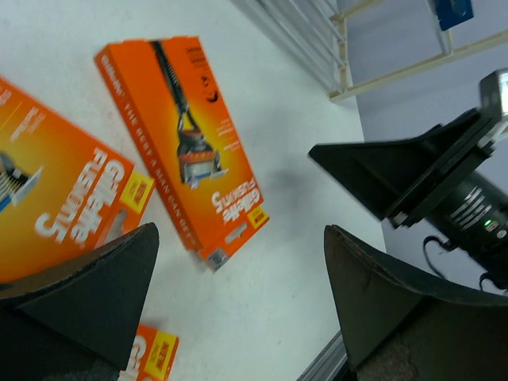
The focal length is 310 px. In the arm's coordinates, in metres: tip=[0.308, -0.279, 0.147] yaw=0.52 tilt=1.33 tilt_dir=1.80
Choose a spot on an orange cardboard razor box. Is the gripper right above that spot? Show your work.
Orange cardboard razor box: at (161, 83)
Spot straight below the gripper: (114, 250)
Gap right in the picture ≈ 0.003 m
Gap up in the picture ≈ 0.132 m
Picture right, in the arm's axes = (cos(yaw), sin(yaw)) = (cos(0.52), sin(0.52)) = (0.868, 0.497)
Picture up, in the arm's axes = (-sin(yaw), cos(yaw)) = (-0.497, 0.868)
Move = gap right × picture right + gap up × picture up = 0.003 × (0.868, 0.497) + 0.132 × (-0.497, 0.868) = (-0.063, 0.116) m
Goal = tip + move = (0.308, -0.279) + (-0.063, 0.116) = (0.245, -0.163) m
Distance to move = √((-0.063)² + 0.116²) = 0.132 m
Lined up (within 0.02 m)? 0.132 ≥ 0.02, so no
